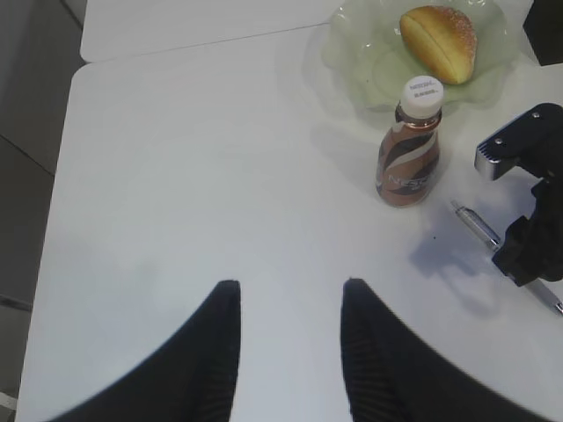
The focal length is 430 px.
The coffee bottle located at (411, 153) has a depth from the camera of 15.1 inches.
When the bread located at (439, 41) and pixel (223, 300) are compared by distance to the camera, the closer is pixel (223, 300).
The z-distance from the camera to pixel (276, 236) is 18.7 inches.
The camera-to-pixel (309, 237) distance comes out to 18.5 inches.
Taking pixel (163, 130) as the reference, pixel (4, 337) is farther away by 15.5 inches.
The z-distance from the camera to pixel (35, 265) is 44.4 inches.
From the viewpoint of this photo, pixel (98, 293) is 18.8 inches away.
